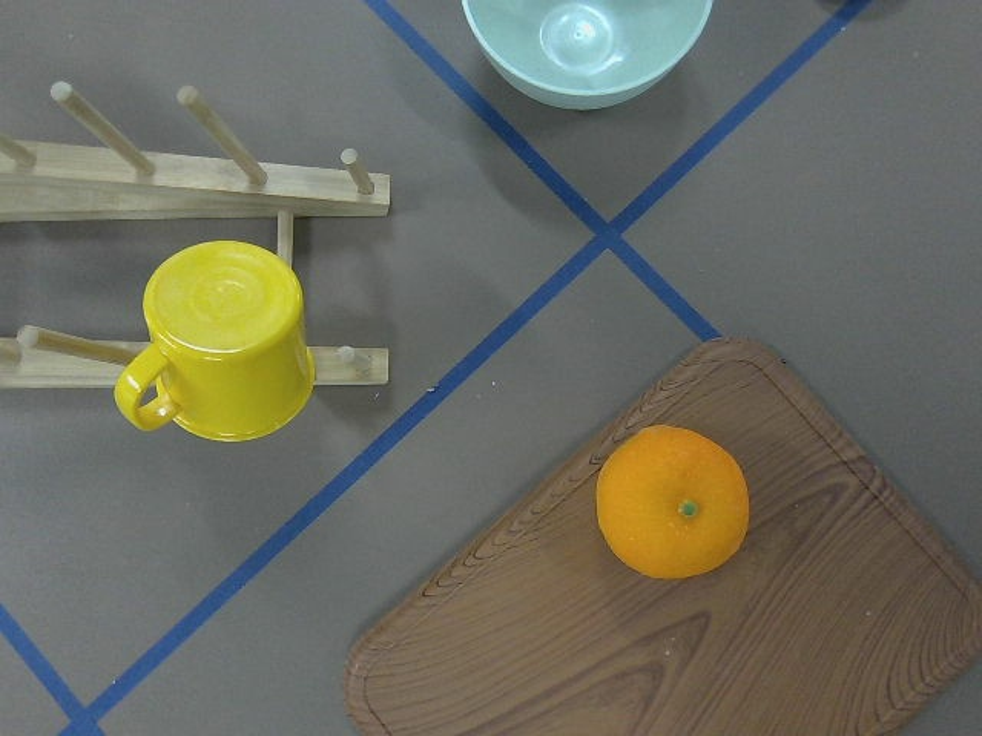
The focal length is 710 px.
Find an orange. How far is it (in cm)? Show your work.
Position in the image: (672, 499)
Edges: (596, 501), (748, 501)
Apparent size = 748 - 596 = 152 px
Physical size: about 7.1 cm
Distance from the camera = focal length * physical size / apparent size = 710 * 7.1 / 152 = 33.2 cm
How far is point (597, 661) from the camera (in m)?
0.375
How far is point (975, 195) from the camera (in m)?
0.411
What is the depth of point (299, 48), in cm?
43.5
